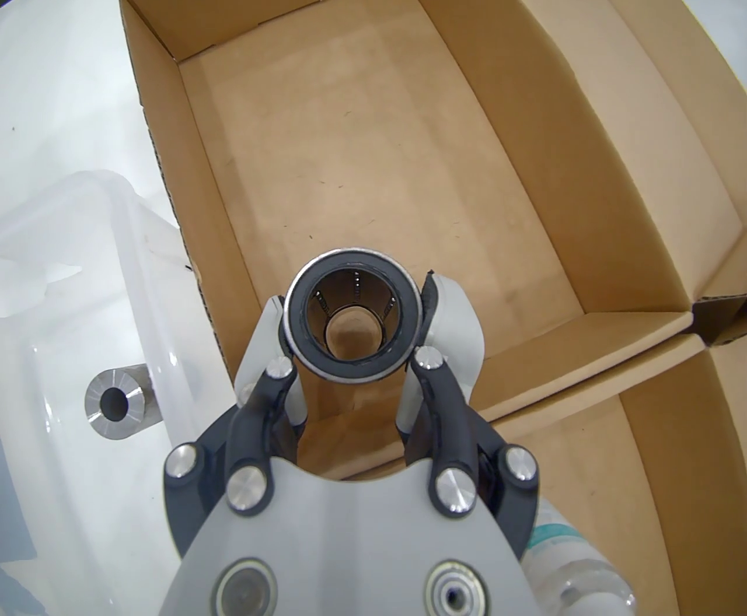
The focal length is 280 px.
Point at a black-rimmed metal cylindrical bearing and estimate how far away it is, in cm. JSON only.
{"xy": [343, 343], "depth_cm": 18.5}
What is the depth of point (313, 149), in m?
0.200
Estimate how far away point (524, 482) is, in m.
0.063
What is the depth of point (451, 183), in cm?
19.1
